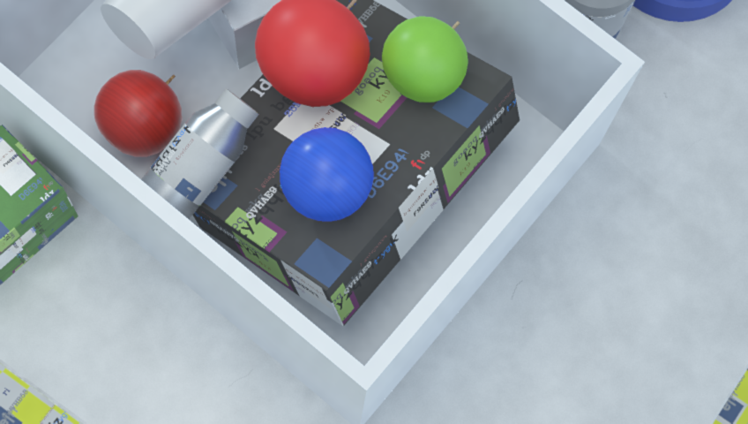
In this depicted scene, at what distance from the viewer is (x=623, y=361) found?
1.132m

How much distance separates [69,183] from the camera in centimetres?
114.5

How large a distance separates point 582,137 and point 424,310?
16.7 cm

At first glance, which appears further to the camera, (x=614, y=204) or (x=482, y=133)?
(x=614, y=204)

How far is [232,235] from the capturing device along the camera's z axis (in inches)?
42.53

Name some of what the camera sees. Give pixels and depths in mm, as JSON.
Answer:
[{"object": "bottle", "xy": [201, 153], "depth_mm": 1037}]

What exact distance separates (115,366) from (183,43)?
266mm

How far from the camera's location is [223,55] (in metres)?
1.190

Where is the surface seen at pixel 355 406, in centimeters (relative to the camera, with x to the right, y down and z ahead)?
(-1.3, 13.6, 103.2)

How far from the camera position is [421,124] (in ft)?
3.520

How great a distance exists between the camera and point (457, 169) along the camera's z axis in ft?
3.557

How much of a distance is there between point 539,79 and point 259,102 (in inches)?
8.49

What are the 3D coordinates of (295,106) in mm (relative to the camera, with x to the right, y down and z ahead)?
(-59, -79, 1103)

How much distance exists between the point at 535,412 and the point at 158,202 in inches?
13.37

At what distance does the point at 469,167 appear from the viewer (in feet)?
3.606

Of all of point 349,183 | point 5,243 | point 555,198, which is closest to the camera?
point 349,183

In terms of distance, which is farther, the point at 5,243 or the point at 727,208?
the point at 727,208

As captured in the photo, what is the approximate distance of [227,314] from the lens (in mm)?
1113
